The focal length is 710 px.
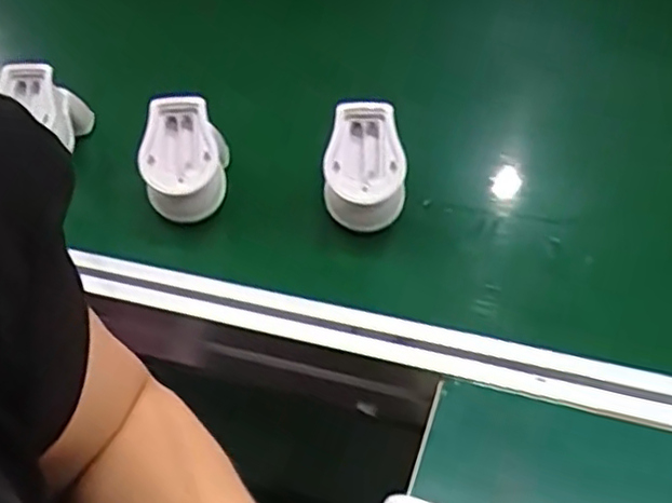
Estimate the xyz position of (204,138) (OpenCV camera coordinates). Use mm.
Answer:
(-106, -91, 575)

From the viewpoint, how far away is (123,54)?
4.255 ft

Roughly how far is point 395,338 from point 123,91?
0.996 meters

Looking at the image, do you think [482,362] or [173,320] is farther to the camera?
[173,320]

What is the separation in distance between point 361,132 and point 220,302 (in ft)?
0.570

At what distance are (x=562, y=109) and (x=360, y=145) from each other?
75.2cm

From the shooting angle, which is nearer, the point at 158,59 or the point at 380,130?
the point at 380,130

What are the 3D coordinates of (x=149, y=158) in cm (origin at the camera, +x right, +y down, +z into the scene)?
(-14.7, -7.4, 56.3)

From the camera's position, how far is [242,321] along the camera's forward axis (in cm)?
50.9

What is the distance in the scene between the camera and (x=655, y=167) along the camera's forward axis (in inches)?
41.92

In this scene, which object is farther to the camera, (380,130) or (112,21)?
(112,21)

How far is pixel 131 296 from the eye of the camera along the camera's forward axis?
20.82 inches

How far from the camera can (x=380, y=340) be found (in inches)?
19.28

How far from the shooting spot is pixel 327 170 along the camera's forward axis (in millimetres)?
546

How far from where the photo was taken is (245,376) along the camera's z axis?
1.763 ft

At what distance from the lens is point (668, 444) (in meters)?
0.427

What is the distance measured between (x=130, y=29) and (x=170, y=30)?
3.34 inches

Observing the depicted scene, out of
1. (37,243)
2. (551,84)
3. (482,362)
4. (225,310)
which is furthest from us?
(551,84)

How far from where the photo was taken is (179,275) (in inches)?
21.17

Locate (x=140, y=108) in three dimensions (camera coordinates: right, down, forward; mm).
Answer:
(-358, -263, 1311)

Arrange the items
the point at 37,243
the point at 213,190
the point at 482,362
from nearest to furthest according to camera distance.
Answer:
the point at 37,243 → the point at 482,362 → the point at 213,190

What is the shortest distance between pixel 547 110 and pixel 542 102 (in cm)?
2.0

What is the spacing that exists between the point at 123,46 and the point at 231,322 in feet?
3.078
